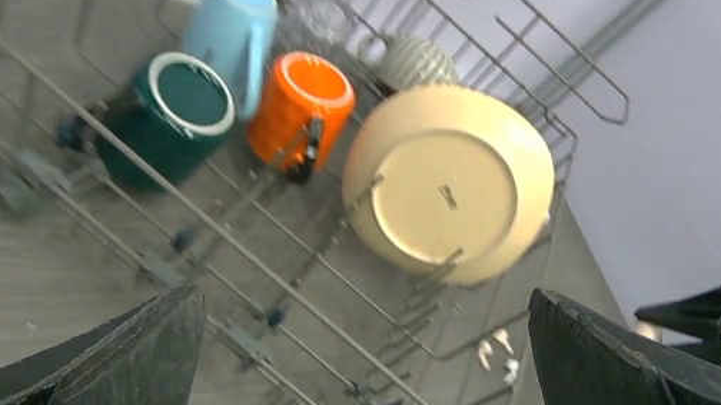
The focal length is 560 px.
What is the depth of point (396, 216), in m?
0.537
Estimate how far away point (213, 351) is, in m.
0.459
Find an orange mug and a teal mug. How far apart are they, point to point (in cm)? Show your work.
Orange mug: pixel (298, 122), depth ≈ 51.0 cm
Teal mug: pixel (235, 20), depth ≈ 49.3 cm
Gap across the image ≈ 10.2 cm
Depth gap = 51.0 - 49.3 = 1.7 cm
Distance = √(gap across the image² + depth gap²) = √(10.2² + 1.7²) = 10.3 cm
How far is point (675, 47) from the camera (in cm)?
90.1
